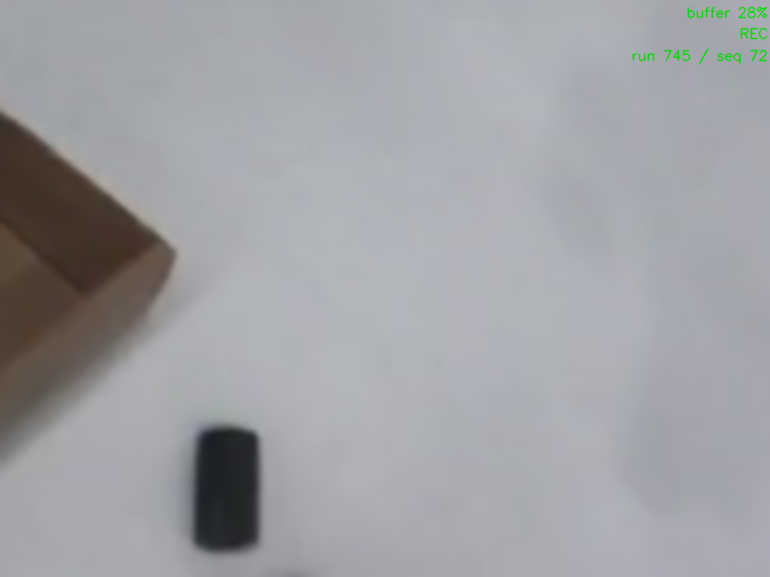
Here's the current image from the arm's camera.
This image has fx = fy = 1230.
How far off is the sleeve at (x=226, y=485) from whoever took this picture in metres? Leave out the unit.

0.337

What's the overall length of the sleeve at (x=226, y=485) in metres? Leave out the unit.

0.036

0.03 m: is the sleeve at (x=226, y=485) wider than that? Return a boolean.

false

